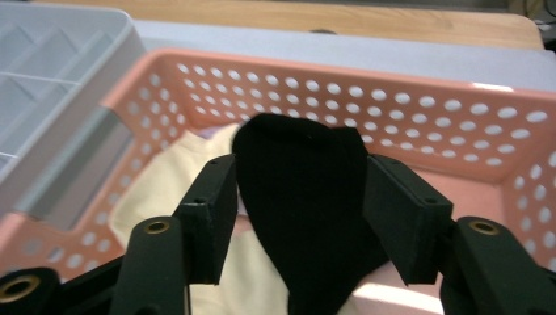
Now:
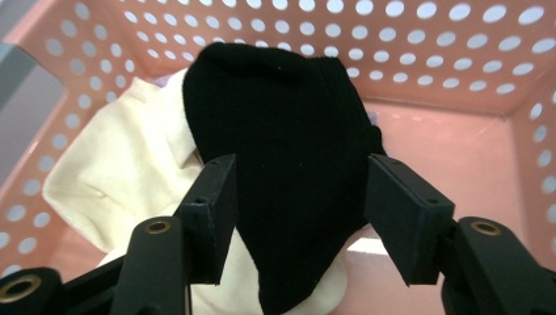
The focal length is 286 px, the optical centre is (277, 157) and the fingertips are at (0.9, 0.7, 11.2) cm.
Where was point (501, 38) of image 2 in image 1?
[486, 123]
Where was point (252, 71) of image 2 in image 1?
[288, 137]
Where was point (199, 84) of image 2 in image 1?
[246, 146]
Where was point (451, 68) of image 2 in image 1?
[448, 142]
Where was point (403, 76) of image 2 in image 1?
[408, 145]
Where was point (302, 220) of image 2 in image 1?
[324, 265]
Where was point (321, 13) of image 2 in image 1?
[344, 96]
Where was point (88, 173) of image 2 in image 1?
[143, 209]
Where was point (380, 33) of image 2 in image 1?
[391, 113]
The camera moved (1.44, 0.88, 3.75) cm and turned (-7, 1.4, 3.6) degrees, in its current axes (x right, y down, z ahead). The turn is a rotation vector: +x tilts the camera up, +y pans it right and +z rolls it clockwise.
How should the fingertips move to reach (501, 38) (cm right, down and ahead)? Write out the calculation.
In image 1: (486, 123)
Lens distortion: small
With the camera's turn undone = (486, 123) rotated by (7, -1.4, -3.6) degrees = (477, 75)
Parallax in y = 75 - 38 = 37 px
Pixels from centre = 75 - 157 = -82 px
Depth = (focal length · move down - pixels from centre · move ahead) / parallax = (286 · 0.88 - (-82) · 3.75) / 37 = (251.68 - (-307.5)) / 37 = 559.18 / 37 = 15.1 cm
Right of the camera ≈ 12.0 cm
Down from the camera ≈ -6.3 cm
From the fingertips = (right, down, depth) - fingertips = (12.0, -6.3, 15.1) - (0.9, 0.7, 11.2) = (11.1, -7.0, 3.9) cm
Is that point where the fingertips would close? no
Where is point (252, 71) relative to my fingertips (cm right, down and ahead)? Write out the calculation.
In image 1: (288, 137)
Lens distortion: small
With the camera's turn undone = (288, 137) rotated by (7, -1.4, -3.6) degrees = (279, 101)
Parallax in y = 101 - 71 = 30 px
Pixels from centre = 101 - 157 = -56 px
Depth = (focal length · move down - pixels from centre · move ahead) / parallax = (286 · 0.88 - (-56) · 3.75) / 30 = (251.68 - (-210)) / 30 = 461.68 / 30 = 15.4 cm
Right of the camera = (x - centre x) · depth / focal length = (252 - 277) · 15.4 / 286 = -1.3 cm
Down from the camera = (y - centre y) · depth / focal length = (71 - 157) · 15.4 / 286 = -4.6 cm
From the fingertips = (right, down, depth) - fingertips = (-1.3, -4.6, 15.4) - (0.9, 0.7, 11.2) = (-2.2, -5.3, 4.2) cm
Is that point where the fingertips would close? no
